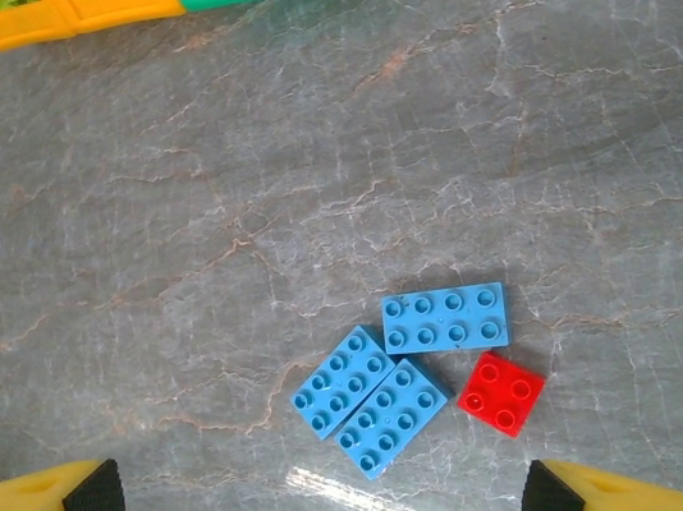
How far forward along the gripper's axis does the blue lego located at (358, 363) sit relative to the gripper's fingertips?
Roughly 16.6 centimeters
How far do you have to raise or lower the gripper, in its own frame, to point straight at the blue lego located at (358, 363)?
8.4 centimeters down
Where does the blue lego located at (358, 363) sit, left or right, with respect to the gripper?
Right
